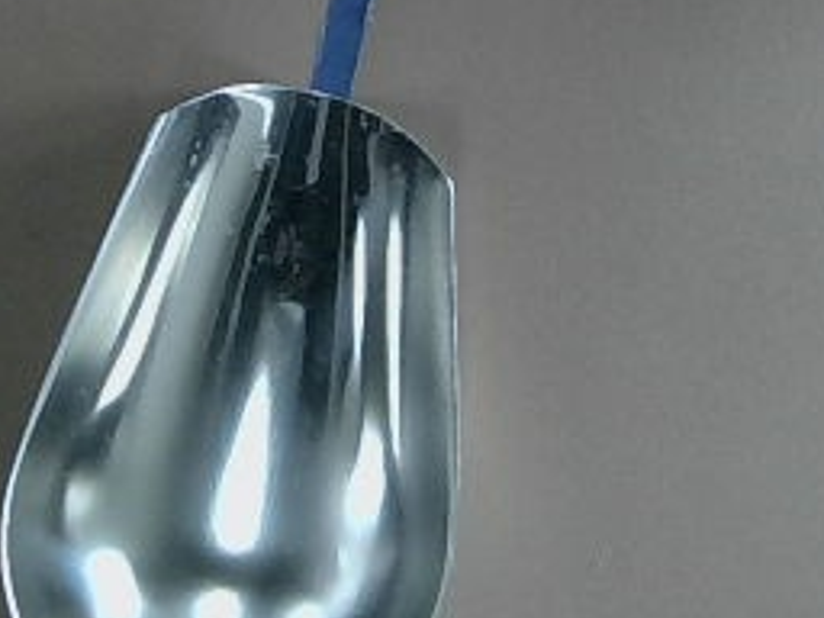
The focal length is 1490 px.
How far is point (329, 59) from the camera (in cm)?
36.2
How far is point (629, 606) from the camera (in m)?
0.363
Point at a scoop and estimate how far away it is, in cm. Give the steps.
Position in the image: (233, 481)
Edge pixels: (11, 479), (455, 479)
Size in the image = 455 - 11 = 444 px
Actual size ≈ 9.9 cm
Depth = focal length * actual size / size in the image = 1490 * 9.9 / 444 = 33.2 cm
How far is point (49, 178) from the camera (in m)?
0.363
